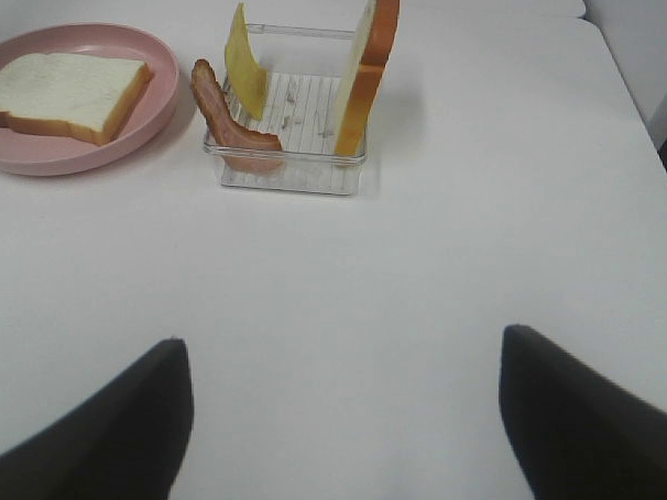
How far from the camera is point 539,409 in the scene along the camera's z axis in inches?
4.00

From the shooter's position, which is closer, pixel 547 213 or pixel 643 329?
pixel 643 329

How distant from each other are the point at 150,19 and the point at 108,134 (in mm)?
214

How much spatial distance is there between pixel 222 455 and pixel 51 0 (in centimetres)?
58.0

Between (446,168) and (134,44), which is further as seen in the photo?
(134,44)

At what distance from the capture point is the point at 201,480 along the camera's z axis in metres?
0.33

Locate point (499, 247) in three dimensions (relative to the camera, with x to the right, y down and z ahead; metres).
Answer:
(0.135, -0.002, 0.447)

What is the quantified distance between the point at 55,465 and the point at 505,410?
0.281 ft

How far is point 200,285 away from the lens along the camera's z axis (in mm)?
417

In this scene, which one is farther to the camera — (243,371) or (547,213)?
(547,213)

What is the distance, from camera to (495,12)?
66.6 centimetres

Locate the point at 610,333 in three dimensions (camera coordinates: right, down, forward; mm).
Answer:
(200, 60, 402)

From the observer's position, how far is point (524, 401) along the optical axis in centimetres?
10.9

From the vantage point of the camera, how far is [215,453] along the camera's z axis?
34.3 centimetres

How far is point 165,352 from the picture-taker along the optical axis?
0.354 ft

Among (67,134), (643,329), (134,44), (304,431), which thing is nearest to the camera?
(304,431)

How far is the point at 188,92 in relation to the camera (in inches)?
21.78

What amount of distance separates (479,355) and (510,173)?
0.629 ft

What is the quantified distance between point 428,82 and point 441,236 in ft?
0.68

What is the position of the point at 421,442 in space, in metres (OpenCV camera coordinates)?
(0.055, 0.120, 0.350)

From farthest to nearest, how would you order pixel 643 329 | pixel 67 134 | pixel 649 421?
pixel 67 134
pixel 643 329
pixel 649 421

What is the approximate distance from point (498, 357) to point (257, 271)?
18.7cm

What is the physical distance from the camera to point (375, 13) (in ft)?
1.36
